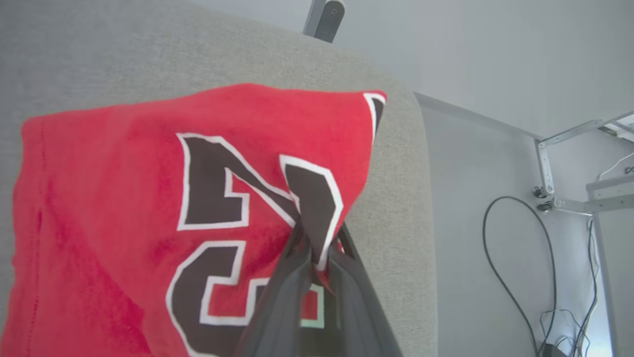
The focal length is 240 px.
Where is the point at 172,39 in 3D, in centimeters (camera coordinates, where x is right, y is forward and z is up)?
(-14.6, 24.2, 13.8)

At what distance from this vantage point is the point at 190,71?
0.774ft

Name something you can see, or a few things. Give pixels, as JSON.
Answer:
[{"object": "garment", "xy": [114, 208]}, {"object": "looping dark cable", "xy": [485, 233]}]

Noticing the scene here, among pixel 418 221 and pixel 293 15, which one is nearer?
pixel 418 221

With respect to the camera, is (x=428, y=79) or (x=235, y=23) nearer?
(x=235, y=23)

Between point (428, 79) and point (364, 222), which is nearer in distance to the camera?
point (364, 222)

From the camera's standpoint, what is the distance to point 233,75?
251 mm

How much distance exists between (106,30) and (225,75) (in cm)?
11.6

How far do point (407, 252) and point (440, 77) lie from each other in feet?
2.23

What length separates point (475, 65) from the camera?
2.233 feet

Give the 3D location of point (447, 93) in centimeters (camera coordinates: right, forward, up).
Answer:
(43.1, 79.5, 27.2)

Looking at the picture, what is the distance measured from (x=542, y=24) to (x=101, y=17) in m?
0.84

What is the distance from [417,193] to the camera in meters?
0.29

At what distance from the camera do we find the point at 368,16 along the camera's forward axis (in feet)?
1.85

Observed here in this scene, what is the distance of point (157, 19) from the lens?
0.803 feet

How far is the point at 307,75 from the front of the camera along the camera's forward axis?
0.946 ft

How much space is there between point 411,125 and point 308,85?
152mm

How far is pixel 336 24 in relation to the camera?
1.759 feet
